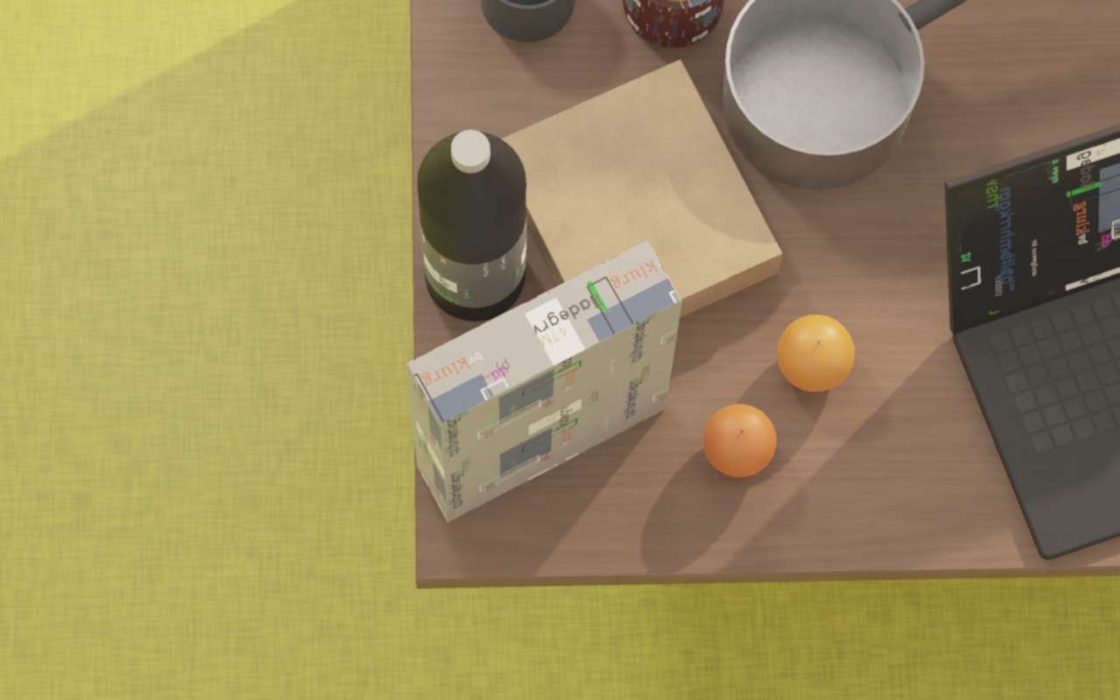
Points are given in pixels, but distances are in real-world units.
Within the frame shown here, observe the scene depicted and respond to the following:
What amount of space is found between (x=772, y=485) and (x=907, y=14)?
0.422 meters

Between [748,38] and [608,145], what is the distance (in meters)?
0.173

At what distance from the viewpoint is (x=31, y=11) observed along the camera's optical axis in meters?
3.700

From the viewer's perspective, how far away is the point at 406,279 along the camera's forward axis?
3616 mm

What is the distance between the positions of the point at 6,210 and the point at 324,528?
0.491 metres

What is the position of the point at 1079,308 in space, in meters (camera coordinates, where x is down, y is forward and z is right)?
(-0.036, 2.935, 0.448)

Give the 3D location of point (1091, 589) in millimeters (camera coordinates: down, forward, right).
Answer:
(248, 3526, 551)

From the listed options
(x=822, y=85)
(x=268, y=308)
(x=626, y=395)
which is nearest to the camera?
(x=626, y=395)

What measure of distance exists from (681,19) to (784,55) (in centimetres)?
11.5

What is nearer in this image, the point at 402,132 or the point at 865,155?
the point at 865,155

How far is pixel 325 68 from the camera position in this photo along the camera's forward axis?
12.090ft

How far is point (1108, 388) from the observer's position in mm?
2915

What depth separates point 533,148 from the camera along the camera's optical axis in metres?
2.929

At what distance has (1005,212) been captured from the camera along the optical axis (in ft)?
9.260

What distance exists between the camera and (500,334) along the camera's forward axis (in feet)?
8.584

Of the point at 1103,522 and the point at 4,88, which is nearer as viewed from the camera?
the point at 1103,522

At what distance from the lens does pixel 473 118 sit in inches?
117.85
